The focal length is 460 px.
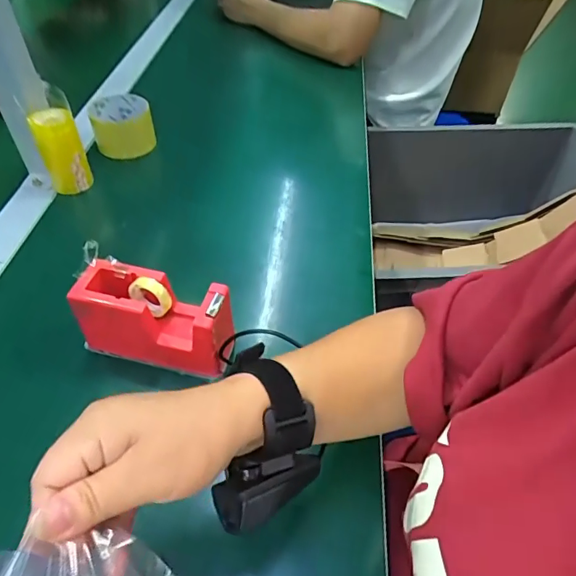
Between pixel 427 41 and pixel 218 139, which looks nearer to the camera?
pixel 427 41

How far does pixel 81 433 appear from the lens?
21.6cm

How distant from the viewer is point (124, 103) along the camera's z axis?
27.12 inches

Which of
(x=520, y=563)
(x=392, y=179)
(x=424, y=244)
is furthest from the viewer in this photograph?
(x=392, y=179)

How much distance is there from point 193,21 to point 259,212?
20.85 inches

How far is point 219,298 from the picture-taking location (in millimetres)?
390

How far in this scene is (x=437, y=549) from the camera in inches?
9.47

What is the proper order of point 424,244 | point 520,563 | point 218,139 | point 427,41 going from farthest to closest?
point 218,139 → point 424,244 → point 427,41 → point 520,563

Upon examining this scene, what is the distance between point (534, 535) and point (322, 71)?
875 mm

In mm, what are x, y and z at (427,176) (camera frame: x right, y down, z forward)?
(308, -247, 1026)

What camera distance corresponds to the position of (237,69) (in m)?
1.091

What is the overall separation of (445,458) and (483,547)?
0.051 m

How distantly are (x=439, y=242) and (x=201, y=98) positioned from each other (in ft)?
2.351

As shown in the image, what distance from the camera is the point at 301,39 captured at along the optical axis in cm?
95.9

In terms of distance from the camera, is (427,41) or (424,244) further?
(424,244)

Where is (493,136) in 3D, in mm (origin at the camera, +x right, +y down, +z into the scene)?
(392, -289, 883)

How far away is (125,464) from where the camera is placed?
0.216 m

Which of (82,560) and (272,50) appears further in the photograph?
(272,50)

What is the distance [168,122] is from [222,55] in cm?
29.1

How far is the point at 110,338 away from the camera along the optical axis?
1.354 feet

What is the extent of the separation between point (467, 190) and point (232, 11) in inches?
26.91

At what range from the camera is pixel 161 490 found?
0.220m

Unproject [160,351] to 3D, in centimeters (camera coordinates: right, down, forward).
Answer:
(-11.2, 5.6, 40.7)
